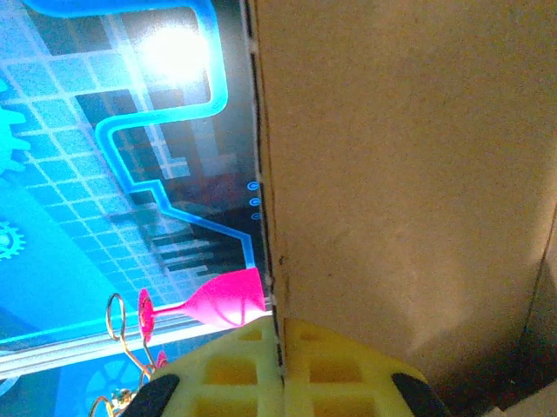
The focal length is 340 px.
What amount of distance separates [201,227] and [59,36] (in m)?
0.315

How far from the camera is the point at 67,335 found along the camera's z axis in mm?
742

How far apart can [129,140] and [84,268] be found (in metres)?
0.292

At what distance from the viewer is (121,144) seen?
0.390 m

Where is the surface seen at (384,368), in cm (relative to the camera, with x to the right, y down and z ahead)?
(2.0, 3.0, 6.5)

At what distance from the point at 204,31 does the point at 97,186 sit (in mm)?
243

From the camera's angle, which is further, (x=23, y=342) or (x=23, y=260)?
(x=23, y=342)

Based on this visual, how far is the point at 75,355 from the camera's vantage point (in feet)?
2.437

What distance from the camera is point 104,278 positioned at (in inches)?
23.57

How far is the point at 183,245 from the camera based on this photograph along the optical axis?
1.873 ft

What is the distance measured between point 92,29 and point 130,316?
599 mm

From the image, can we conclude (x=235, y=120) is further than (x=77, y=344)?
No

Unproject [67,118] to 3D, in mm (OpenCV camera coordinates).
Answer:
(-221, -97, 351)

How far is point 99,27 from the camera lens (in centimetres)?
29.1

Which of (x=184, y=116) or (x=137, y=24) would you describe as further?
(x=184, y=116)

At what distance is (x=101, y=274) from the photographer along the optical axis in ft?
1.924

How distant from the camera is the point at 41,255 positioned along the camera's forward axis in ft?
1.686

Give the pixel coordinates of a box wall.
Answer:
(392, 174)
